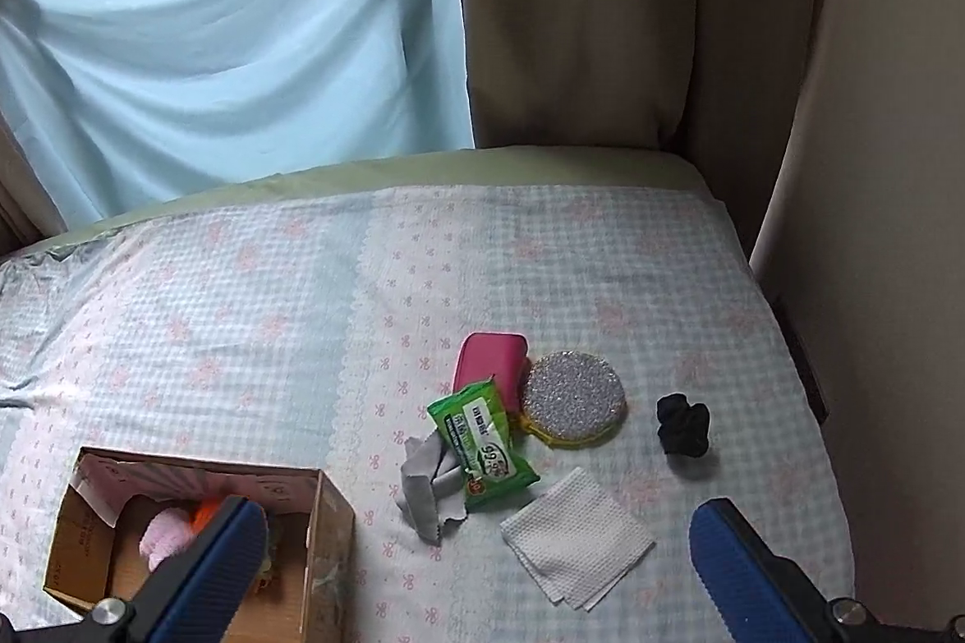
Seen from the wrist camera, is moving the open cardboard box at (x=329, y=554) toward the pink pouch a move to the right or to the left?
right

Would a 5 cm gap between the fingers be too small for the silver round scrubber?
yep

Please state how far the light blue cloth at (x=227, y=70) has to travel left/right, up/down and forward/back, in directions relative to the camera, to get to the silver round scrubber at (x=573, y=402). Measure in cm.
64.5 cm right; 68.3 cm down; 36.5 cm back

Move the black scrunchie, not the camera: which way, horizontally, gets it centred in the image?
left

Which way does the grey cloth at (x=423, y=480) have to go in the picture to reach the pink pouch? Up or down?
up

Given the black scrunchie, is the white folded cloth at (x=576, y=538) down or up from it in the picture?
down

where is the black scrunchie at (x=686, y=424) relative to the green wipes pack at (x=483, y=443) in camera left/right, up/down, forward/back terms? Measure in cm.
19.5 cm right; 1.6 cm up; 1.4 cm back

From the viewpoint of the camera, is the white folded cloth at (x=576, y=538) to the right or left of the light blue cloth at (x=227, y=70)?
right

